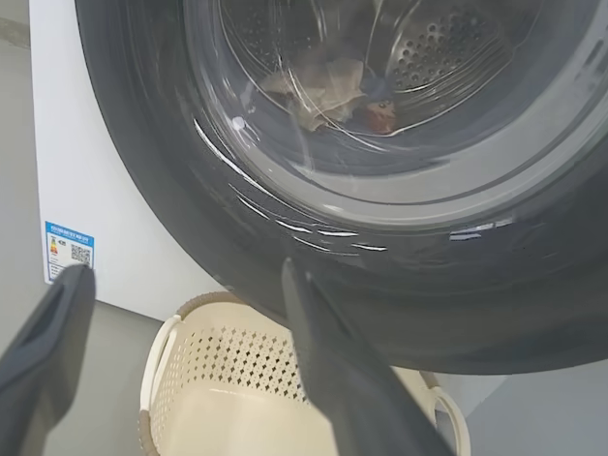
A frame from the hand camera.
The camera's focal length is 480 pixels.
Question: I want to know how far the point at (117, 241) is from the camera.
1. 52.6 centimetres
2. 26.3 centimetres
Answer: 1

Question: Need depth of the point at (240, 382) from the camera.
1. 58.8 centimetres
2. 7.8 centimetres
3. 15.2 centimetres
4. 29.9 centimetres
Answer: 1

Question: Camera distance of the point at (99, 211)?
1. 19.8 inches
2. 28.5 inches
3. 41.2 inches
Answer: 1

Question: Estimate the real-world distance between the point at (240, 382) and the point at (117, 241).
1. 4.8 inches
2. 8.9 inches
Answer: 2

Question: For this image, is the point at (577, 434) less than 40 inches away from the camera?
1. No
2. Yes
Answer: 2

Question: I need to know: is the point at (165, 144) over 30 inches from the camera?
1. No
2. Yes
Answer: 1

